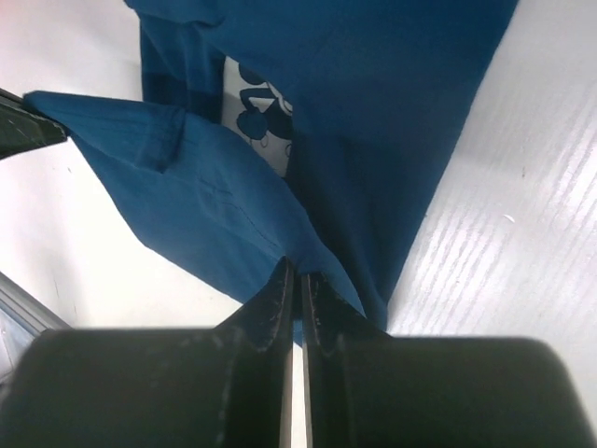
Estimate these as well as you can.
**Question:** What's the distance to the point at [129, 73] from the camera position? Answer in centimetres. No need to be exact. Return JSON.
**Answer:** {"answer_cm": 30}

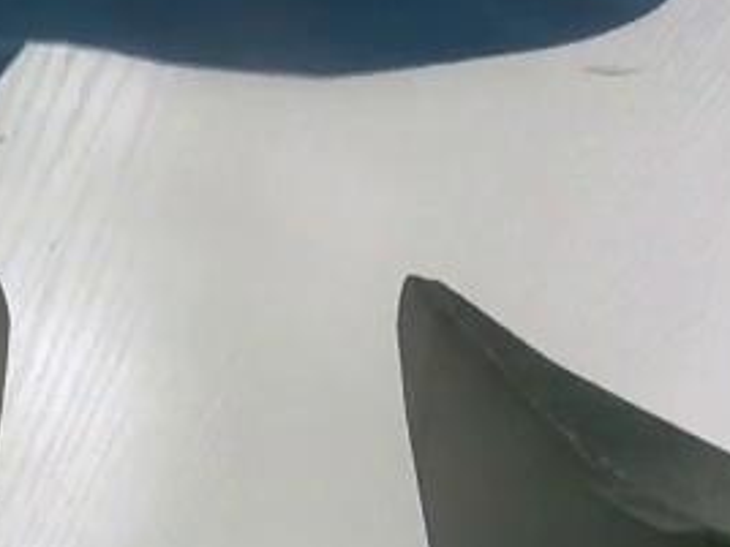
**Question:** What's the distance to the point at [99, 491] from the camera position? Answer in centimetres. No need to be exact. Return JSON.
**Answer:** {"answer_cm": 35}

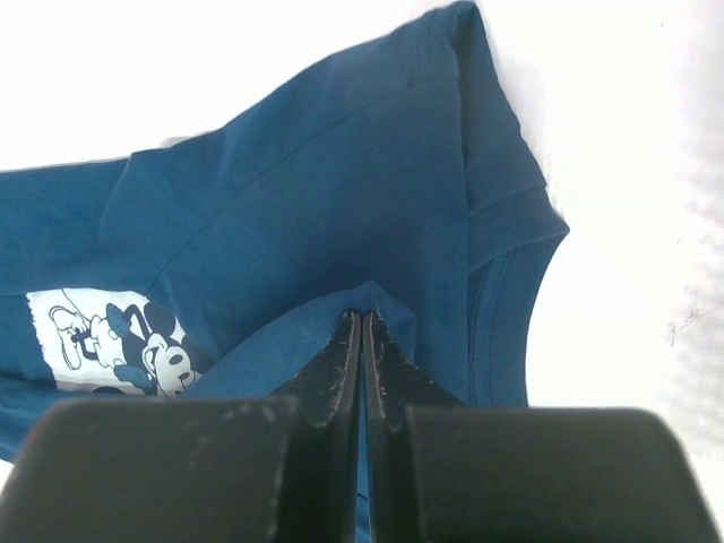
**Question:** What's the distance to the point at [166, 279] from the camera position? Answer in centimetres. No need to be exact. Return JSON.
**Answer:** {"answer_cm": 28}

